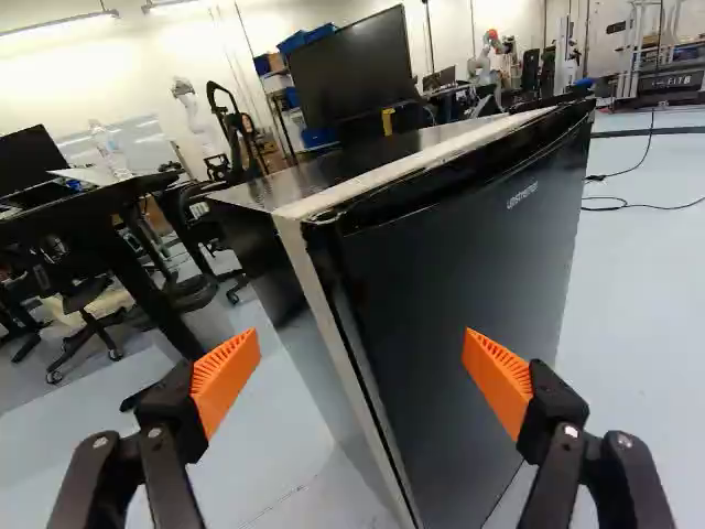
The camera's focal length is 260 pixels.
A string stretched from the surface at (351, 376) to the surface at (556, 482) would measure 19.2 cm.
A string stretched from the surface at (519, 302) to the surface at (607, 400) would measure 63.9 cm.
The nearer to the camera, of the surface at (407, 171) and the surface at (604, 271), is the surface at (407, 171).
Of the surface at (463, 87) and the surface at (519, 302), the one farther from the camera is the surface at (463, 87).
